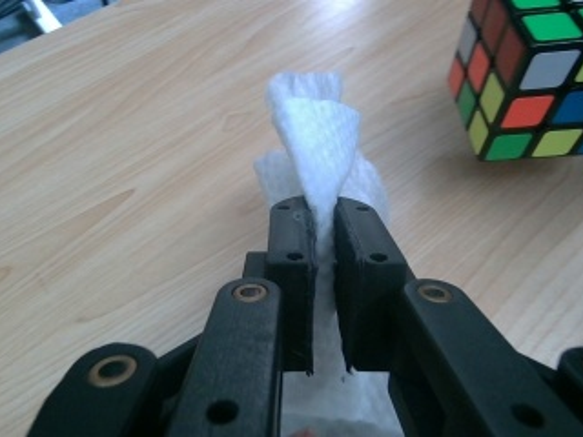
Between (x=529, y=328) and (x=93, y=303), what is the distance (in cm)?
19.3

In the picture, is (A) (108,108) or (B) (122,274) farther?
(A) (108,108)

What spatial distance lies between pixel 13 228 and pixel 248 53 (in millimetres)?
186

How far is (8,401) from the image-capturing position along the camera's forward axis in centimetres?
16.2

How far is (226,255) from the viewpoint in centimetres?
19.3

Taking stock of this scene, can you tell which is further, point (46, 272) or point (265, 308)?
point (46, 272)

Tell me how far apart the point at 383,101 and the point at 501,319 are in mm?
142

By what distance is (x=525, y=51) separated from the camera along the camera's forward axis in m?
0.13

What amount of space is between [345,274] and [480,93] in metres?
0.12

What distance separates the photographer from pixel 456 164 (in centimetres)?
21.5

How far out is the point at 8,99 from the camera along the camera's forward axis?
27.0cm

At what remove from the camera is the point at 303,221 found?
0.311 feet

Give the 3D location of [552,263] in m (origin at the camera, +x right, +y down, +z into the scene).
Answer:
(0.119, 0.020, 0.181)

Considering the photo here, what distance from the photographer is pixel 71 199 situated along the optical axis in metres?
0.22

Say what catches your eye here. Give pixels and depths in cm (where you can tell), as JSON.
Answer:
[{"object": "white crinkly paper tissue", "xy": [316, 144]}, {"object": "colourful plastic puzzle cube", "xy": [562, 73], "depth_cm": 13.6}]

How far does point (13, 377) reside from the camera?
16.7 centimetres

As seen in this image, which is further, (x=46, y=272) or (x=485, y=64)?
(x=46, y=272)

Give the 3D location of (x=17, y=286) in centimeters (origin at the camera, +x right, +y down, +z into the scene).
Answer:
(-13.5, 3.4, 19.0)
